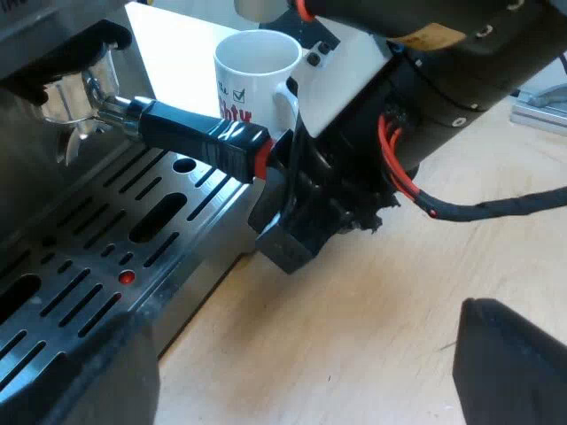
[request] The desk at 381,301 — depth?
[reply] Approximately 41.4 cm.
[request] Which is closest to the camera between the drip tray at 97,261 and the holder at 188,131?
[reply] The holder.
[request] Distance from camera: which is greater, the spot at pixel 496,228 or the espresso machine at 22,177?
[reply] The spot at pixel 496,228.
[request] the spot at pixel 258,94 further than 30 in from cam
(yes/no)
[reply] No.
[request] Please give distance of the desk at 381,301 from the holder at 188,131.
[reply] Approximately 20.6 cm.
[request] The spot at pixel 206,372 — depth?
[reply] Approximately 37.1 cm.
